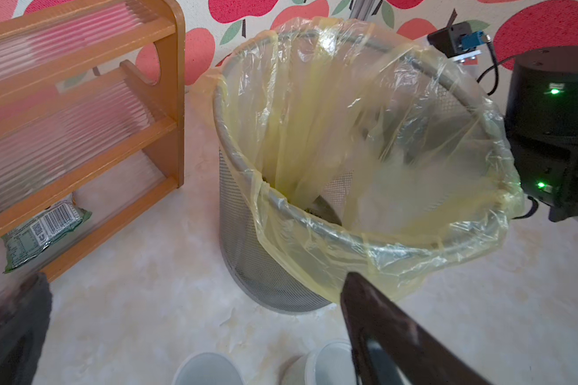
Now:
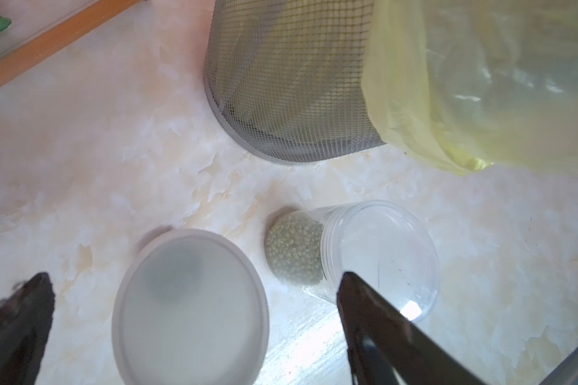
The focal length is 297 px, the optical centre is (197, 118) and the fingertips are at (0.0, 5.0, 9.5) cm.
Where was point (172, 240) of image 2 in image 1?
[192, 358]
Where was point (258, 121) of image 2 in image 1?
[261, 278]
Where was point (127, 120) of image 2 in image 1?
[164, 282]
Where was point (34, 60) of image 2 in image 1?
[103, 238]
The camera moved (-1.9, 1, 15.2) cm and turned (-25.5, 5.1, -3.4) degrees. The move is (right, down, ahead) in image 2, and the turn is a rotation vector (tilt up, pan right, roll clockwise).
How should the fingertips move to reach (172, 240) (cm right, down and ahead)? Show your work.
Same point in image 1: (192, 358)
Lens distortion: small, but non-square pixels can throw off triangulation
Depth by eye ≈ 13.9 cm
Right of the camera ≈ -1.2 cm
Down from the camera ≈ 5.3 cm
From the fingertips = (right, down, depth) − fingertips = (-1.2, 5.3, 13.9) − (0.0, 5.0, 9.5) = (-1.2, 0.3, 4.4) cm
Between the fingers? no
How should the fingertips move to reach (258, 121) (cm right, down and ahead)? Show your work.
Same point in image 1: (261, 278)
Lens distortion: small
Without the rotation = (261, 278) rotated by (25.5, -5.1, 3.4) degrees = (223, 134)
Parallax in x = 223 − 258 = -35 px
Pixels from centre = 223 − 197 = 26 px
Depth = (focal length × move right − pixels from centre × move ahead) / parallax = (297 × (-1.9) − 26 × 15.2) / (-35) = (-564.3 − 395.2) / (-35) = -959.5 / (-35) = 27.4 cm
Right of the camera = (x − centre x) × depth / focal length = (258 − 197) × 27.4 / 297 = 5.6 cm
Down from the camera = (y − centre y) × depth / focal length = (121 − 118) × 27.4 / 297 = 0.3 cm
From the fingertips = (right, down, depth) − fingertips = (5.6, 0.3, 27.4) − (0.0, 5.0, 9.5) = (5.6, -4.7, 17.9) cm
Between the fingers? no
